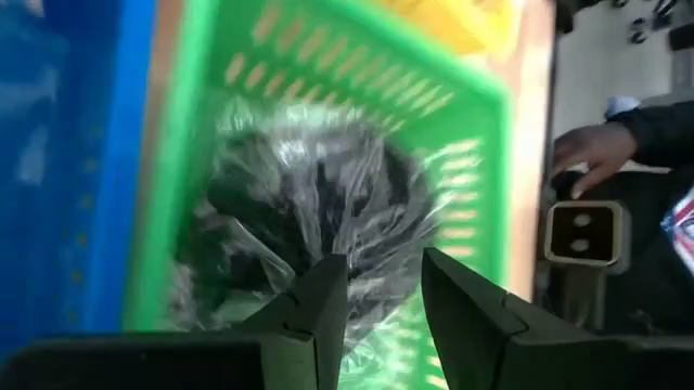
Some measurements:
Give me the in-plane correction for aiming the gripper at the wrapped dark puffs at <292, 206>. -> left: 2.7 centimetres, up: 1.8 centimetres
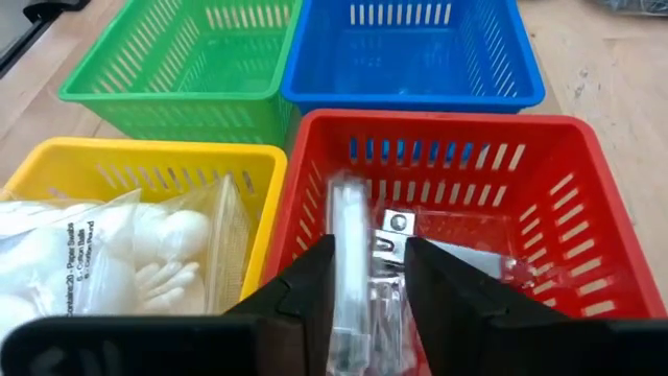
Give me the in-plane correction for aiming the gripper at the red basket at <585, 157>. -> right: 7.9 centimetres, up: 2.5 centimetres
